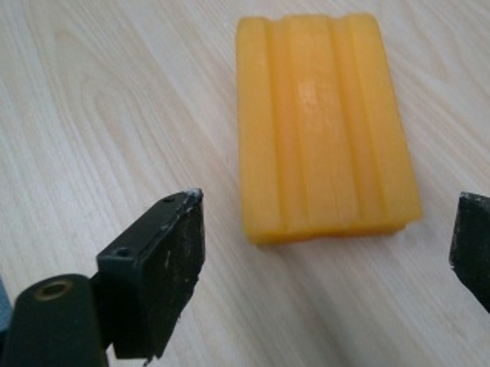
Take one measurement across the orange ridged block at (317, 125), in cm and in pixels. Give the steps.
Physical size ≈ 7.0 cm
Endpoints: (238, 132), (399, 119)
Apparent size = √((399 - 238)² + (132 - 119)²) = 162 px
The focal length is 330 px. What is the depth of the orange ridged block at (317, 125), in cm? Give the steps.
Distance = focal length · physical size / apparent size = 330 · 7.0 / 162 = 14.3 cm
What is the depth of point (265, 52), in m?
0.153
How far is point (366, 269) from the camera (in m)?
0.154
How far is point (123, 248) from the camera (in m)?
0.065
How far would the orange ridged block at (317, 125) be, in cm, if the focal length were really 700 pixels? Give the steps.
Distance = focal length · physical size / apparent size = 700 · 7.0 / 162 = 30.2 cm
